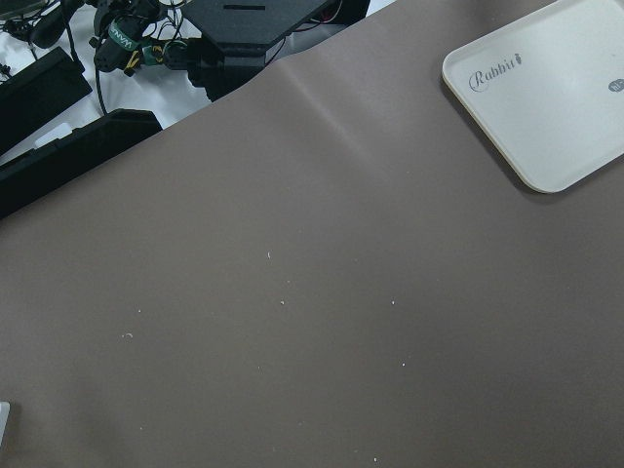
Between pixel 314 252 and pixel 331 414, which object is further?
pixel 314 252

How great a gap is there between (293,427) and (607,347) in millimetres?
339

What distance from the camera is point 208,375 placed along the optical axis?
0.455 metres

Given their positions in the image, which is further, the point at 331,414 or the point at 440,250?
the point at 440,250

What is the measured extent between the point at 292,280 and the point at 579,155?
379 millimetres

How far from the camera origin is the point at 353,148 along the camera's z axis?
1.782 feet

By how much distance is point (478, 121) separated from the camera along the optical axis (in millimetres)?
554

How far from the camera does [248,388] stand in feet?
1.484

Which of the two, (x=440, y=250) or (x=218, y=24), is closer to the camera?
(x=440, y=250)

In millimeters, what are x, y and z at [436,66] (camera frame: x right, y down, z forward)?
(160, -219, 585)

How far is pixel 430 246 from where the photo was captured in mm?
507

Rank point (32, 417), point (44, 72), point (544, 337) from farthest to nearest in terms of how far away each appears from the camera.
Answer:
point (44, 72)
point (544, 337)
point (32, 417)

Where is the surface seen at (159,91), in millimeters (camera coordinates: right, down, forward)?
(-230, -219, 681)

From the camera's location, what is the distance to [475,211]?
0.522m

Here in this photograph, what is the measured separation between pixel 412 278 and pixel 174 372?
267 mm

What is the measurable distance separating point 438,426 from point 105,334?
0.347 m

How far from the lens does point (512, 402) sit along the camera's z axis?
0.456 m

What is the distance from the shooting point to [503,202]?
0.527 meters

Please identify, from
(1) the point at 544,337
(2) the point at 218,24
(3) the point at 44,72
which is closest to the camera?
(1) the point at 544,337

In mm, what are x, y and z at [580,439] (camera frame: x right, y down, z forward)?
(265, 201, 447)

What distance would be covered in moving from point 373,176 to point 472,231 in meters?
0.128

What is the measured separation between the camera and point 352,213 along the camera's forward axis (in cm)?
51.7

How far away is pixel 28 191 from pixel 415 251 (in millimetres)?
431
